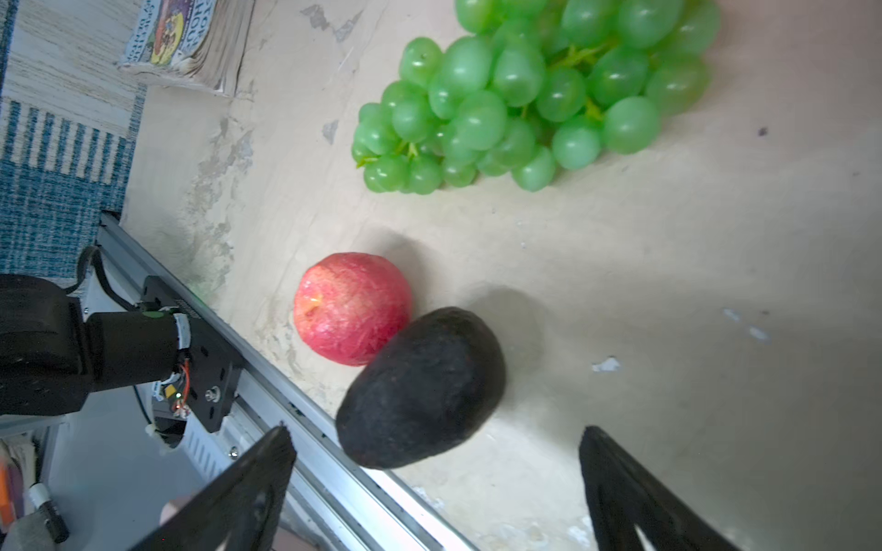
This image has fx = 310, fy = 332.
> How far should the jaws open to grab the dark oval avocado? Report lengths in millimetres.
48 mm
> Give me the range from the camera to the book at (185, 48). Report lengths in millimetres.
286 mm
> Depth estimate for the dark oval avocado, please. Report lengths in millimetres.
119 mm
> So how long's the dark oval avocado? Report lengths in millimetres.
82 mm
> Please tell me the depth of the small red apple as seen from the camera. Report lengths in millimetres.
146 mm
